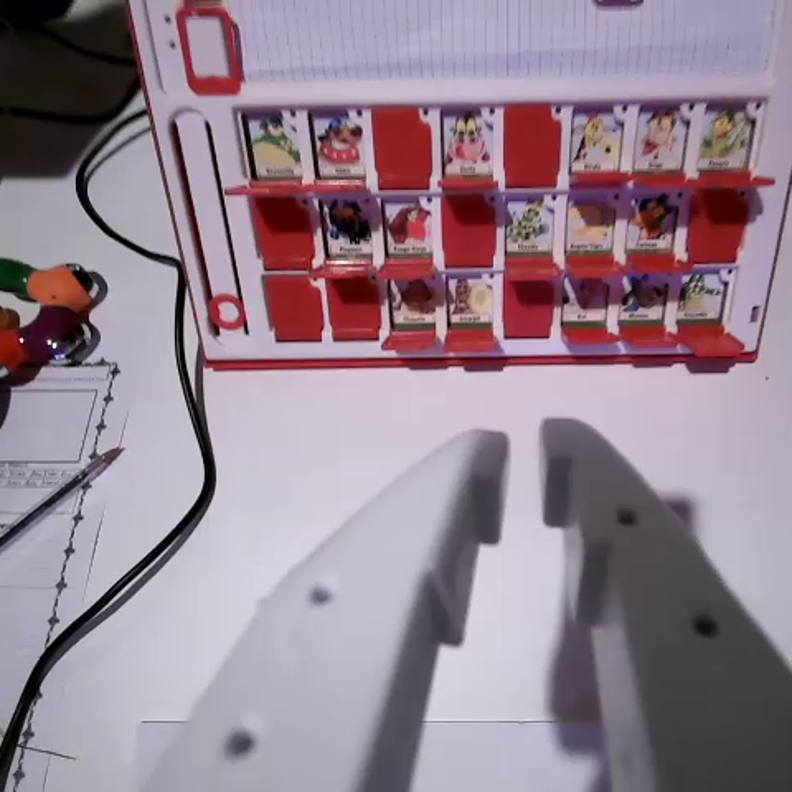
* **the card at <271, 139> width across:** 2.4 centimeters
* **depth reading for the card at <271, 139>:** 27.4 centimeters
